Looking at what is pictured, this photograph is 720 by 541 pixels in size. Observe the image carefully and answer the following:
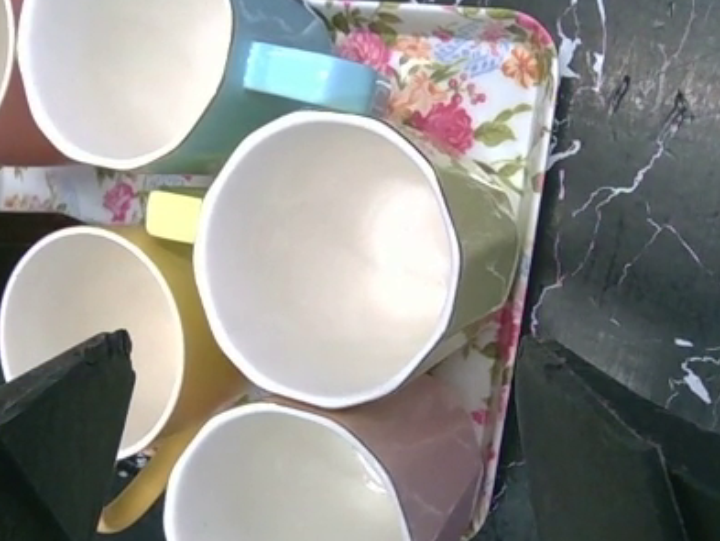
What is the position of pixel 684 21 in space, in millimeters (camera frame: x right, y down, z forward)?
(118, -90, 285)

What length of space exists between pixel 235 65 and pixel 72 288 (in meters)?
0.106

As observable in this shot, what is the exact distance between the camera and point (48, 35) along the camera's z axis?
262 millimetres

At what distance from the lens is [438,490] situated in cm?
24.6

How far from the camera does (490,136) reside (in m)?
0.314

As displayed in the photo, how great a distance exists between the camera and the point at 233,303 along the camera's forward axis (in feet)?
0.781

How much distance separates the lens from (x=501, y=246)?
253mm

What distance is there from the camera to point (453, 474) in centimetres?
26.4

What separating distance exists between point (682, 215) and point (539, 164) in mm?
55

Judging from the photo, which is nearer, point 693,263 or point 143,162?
point 143,162

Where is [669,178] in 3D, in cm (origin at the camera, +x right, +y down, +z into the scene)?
(11.4, -3.4, 29.1)

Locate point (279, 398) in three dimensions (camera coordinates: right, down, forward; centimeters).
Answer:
(-2.4, 3.7, 23.2)

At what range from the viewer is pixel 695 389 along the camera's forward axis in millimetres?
293

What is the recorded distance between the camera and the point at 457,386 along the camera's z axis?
1.067ft

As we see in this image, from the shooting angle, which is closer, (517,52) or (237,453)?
(237,453)

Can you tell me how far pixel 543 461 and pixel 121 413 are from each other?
74mm

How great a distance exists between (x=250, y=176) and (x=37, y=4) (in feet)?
0.324

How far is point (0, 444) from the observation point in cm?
9.4

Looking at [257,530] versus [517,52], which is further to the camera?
[517,52]

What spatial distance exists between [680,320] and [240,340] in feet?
0.538

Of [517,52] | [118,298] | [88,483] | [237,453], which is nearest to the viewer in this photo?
[88,483]

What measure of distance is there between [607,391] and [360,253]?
14.8 centimetres

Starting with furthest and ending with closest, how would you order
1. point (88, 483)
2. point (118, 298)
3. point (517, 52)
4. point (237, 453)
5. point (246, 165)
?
point (517, 52) → point (118, 298) → point (237, 453) → point (246, 165) → point (88, 483)
